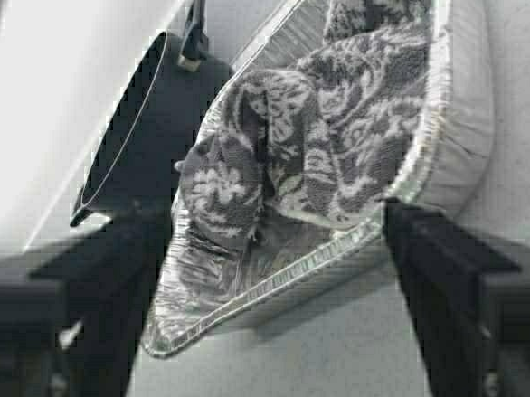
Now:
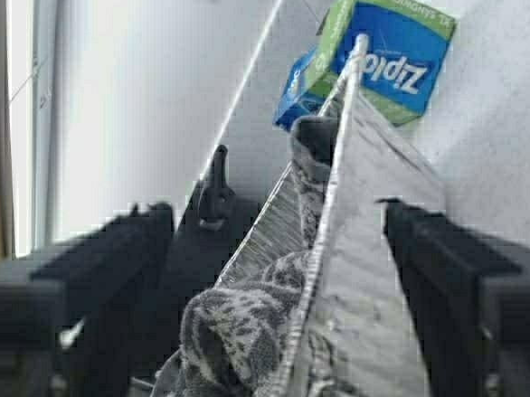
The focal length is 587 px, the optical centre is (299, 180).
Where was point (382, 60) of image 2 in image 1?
out of view
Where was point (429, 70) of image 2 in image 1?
out of view
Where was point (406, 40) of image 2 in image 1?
out of view
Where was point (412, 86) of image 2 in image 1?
out of view
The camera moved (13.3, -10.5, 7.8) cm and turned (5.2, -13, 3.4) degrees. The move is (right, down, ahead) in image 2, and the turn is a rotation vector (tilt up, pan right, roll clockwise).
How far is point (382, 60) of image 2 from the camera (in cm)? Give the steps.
Same point in image 1: out of view, so can't triangulate
Estimated depth ≈ 36.9 cm
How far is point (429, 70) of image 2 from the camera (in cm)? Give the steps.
Same point in image 1: out of view, so can't triangulate
Estimated depth ≈ 38.6 cm
